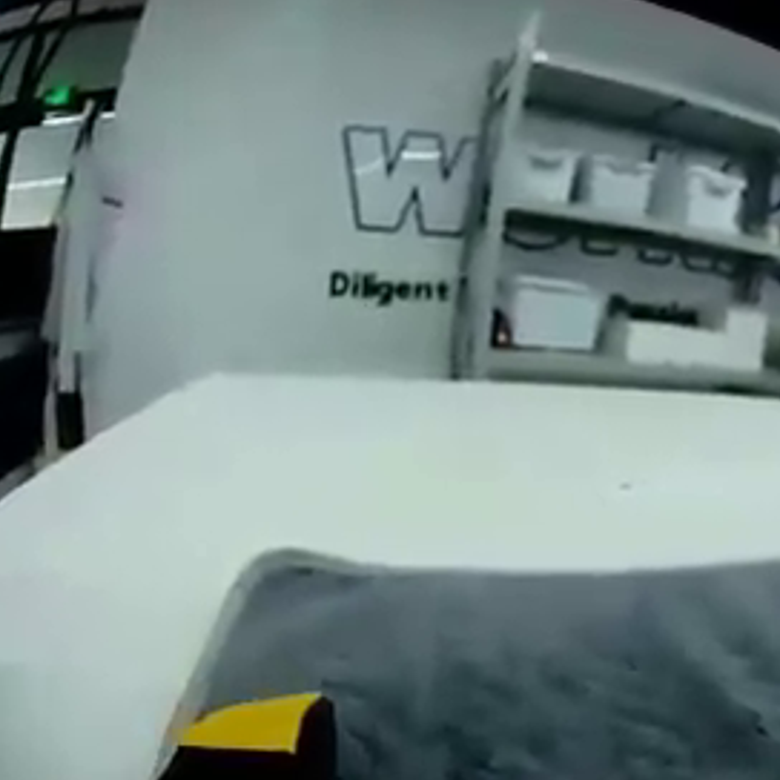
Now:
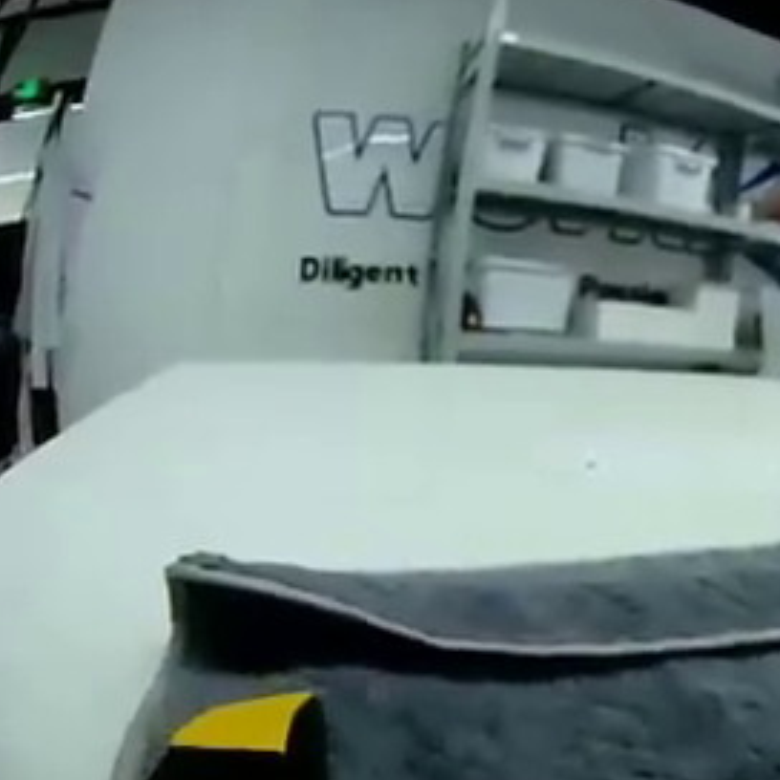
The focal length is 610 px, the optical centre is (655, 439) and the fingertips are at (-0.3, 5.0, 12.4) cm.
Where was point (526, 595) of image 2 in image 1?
[564, 609]
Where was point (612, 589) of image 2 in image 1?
[647, 602]
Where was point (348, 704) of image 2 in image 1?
[386, 714]
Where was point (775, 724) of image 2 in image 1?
out of view
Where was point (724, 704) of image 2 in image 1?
[763, 722]
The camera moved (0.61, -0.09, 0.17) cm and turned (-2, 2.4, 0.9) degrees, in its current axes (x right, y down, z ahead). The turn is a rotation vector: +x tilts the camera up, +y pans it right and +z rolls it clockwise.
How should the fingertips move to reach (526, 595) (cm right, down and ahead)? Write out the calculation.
In image 1: (564, 609)
Lens distortion: too large to triangulate
Depth ≈ 21.5 cm
Right of the camera ≈ -4.7 cm
Down from the camera ≈ 5.7 cm
Offset = (right, down, depth) - fingertips = (-4.7, 5.7, 21.5) - (-0.3, 5.0, 12.4) = (-4.4, 0.7, 9.1) cm
If I closed now, would that point be between the fingertips? no
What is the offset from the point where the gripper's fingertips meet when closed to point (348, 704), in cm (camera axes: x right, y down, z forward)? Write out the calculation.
In image 1: (386, 714)
Lens distortion: too large to triangulate
Depth ≈ 15.0 cm
Right of the camera ≈ -9.0 cm
Down from the camera ≈ 7.7 cm
Offset = (right, down, depth) - fingertips = (-9.0, 7.7, 15.0) - (-0.3, 5.0, 12.4) = (-8.7, 2.7, 2.6) cm
If I closed now, would that point be between the fingertips? no
